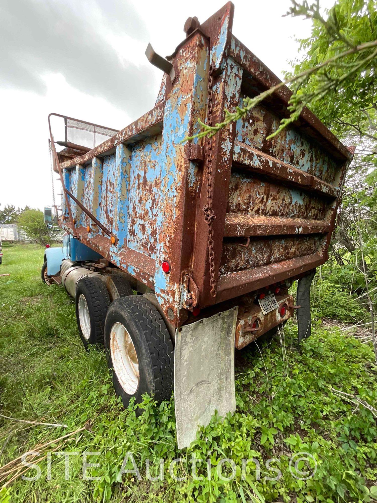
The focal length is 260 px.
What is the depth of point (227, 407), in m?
1.732
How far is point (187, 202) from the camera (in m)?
1.271
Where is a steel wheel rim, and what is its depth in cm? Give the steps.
Pixel: (124, 358)
Opposite edges: (116, 322), (132, 394)
Size in the image = sqrt((132 - 116)**2 + (394 - 322)**2) = 74 px
Real size ~ 55.7 cm
Distance = focal length * real size / size in the image = 260 * 55.7 / 74 = 195.7 cm
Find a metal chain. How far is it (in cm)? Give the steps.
Pixel: (209, 187)
Opposite edges: (211, 63), (211, 296)
Size in the image = 296 - 63 = 233 px
Real size ~ 111.1 cm
Distance = focal length * real size / size in the image = 260 * 111.1 / 233 = 124.0 cm
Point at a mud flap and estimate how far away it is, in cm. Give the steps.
Pixel: (204, 373)
Opposite edges: (187, 446), (216, 313)
Size in the image = sqrt((216 - 187)**2 + (446 - 313)**2) = 136 px
Real size ~ 81.5 cm
Distance = focal length * real size / size in the image = 260 * 81.5 / 136 = 155.8 cm
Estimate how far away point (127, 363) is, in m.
1.979
